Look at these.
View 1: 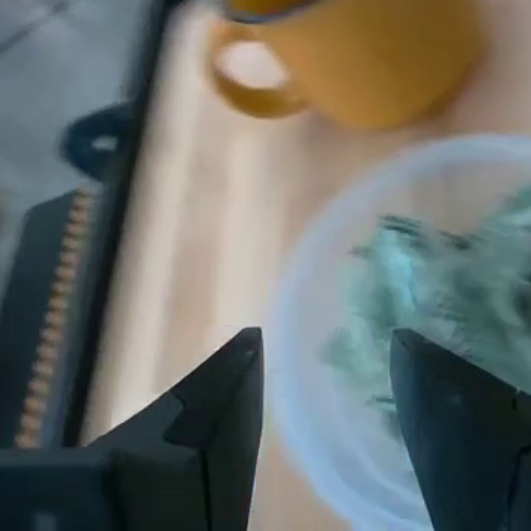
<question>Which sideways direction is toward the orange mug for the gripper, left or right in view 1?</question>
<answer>right</answer>
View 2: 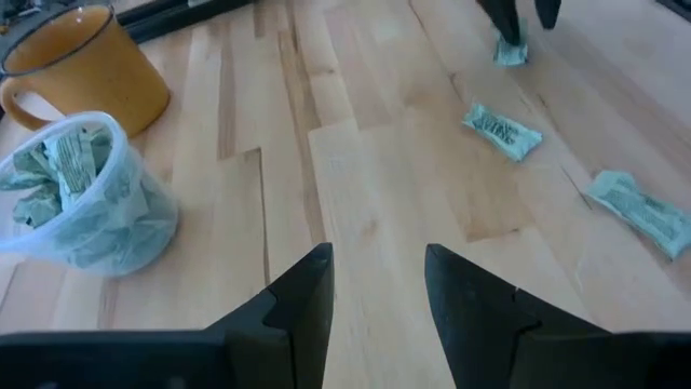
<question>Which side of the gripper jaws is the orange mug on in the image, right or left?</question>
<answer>left</answer>
